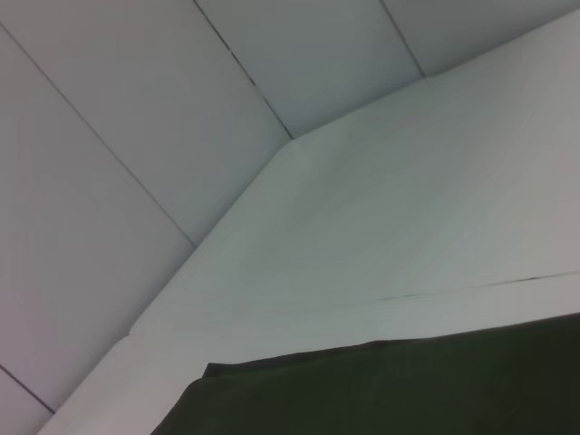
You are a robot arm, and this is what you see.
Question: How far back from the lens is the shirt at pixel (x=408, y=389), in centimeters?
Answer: about 41.6 centimeters

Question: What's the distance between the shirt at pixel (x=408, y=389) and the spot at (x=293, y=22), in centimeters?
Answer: about 84.9 centimeters

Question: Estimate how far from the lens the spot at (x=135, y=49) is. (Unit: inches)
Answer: about 42.1 inches

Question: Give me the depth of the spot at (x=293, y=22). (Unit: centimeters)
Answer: about 108.4 centimeters

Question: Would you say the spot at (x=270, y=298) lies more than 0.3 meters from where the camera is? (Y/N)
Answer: Y

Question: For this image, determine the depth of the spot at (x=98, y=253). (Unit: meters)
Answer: about 0.968 meters

